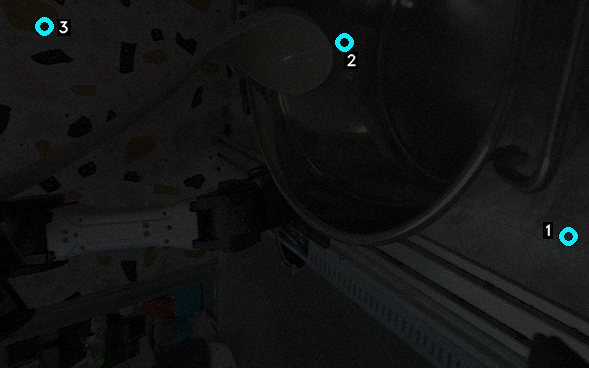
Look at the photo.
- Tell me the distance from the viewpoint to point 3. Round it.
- around 26 inches
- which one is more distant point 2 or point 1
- point 2
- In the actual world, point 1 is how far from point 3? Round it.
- around 31 inches
